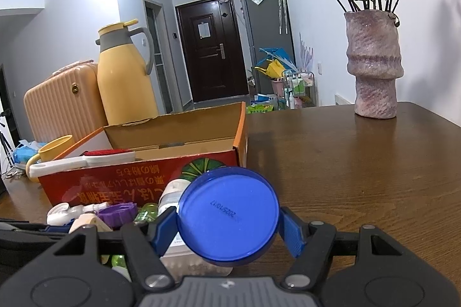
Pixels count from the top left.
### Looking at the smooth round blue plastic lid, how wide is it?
5.7 centimeters

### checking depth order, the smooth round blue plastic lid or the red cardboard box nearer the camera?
the smooth round blue plastic lid

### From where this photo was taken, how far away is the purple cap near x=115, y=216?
25.1 centimeters

